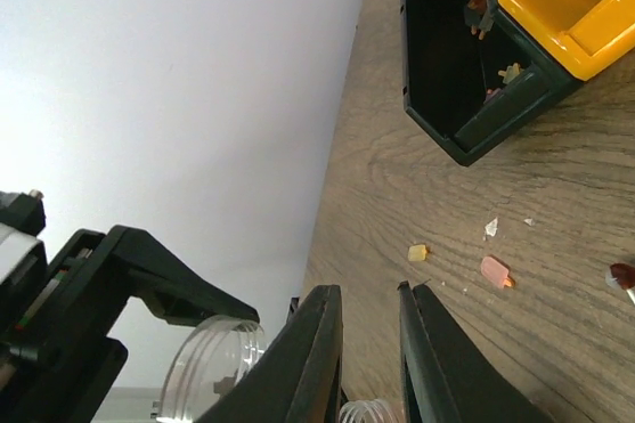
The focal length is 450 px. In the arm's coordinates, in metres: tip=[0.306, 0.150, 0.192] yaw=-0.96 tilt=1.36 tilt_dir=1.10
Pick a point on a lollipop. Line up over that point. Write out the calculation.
Lollipop: pixel (624, 277)
Going straight down, the gripper lands: right of the picture
Error right in the picture: about -0.060 m
Error up in the picture: about 0.050 m
Picture right, in the arm's axes = (cos(yaw), sin(yaw)) = (cos(-0.96), sin(-0.96)) = (0.574, -0.819)
Picture up, in the arm's axes = (-sin(yaw), cos(yaw)) = (0.819, 0.574)
Move = error right * picture right + error up * picture up = -0.060 * (0.574, -0.819) + 0.050 * (0.819, 0.574) = (0.007, 0.078) m
Target = tip + move = (0.306, 0.150) + (0.007, 0.078) = (0.313, 0.228) m
Distance to move = sqrt(0.007^2 + 0.078^2) = 0.078 m
Lined up before the move (within 0.02 m)? 0.078 >= 0.02, so no
